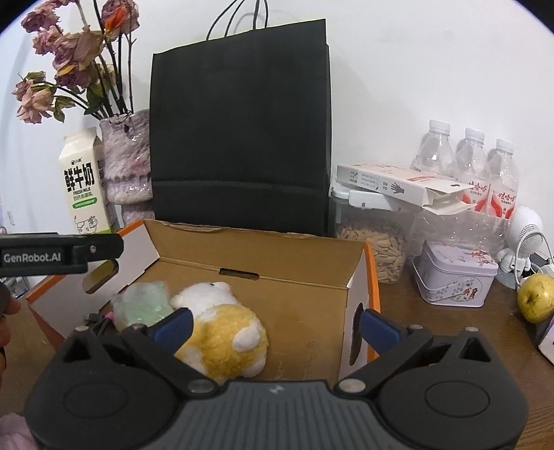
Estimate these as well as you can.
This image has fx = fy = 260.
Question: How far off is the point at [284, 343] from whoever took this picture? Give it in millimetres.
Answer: 245 mm

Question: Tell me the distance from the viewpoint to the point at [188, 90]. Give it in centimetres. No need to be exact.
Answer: 27 cm

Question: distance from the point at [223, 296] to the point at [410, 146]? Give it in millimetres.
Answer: 336 mm

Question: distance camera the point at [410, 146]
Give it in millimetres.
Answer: 332 mm

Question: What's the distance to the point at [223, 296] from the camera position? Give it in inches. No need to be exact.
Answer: 9 in

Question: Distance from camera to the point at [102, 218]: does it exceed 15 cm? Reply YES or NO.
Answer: YES

